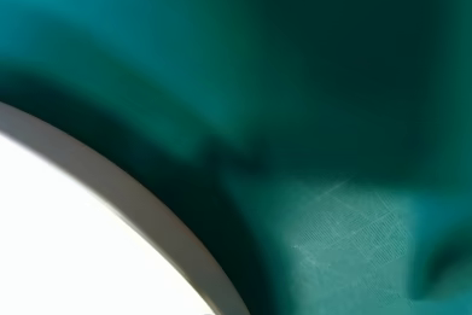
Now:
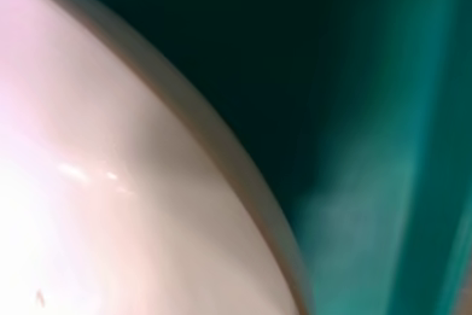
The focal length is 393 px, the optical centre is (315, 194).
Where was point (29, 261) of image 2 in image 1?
[58, 299]
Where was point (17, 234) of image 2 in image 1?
[51, 271]
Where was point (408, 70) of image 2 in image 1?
out of view
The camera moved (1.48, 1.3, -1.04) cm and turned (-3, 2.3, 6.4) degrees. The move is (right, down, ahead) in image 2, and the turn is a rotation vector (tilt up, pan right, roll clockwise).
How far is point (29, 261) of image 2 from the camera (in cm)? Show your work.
Match in image 1: (58, 299)
Lens distortion: small
Without the rotation = (58, 299) rotated by (3, -2.3, -6.4) degrees = (51, 309)
Disparity in y = 309 - 261 = 48 px
Pixels from centre = 309 - 194 = 115 px
Depth = (focal length × move down - pixels from centre × move ahead) / disparity = (393 × 1.3 - 115 × (-1.04)) / 48 = (510.9 - (-119.6)) / 48 = 630.5 / 48 = 13.1 cm
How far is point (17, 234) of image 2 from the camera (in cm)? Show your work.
Match in image 1: (51, 271)
Lens distortion: small
Without the rotation = (51, 271) rotated by (3, -2.3, -6.4) degrees = (40, 282)
Disparity in y = 282 - 234 = 48 px
Pixels from centre = 282 - 194 = 88 px
Depth = (focal length × move down - pixels from centre × move ahead) / disparity = (393 × 1.3 - 88 × (-1.04)) / 48 = (510.9 - (-91.52)) / 48 = 602.42 / 48 = 12.6 cm
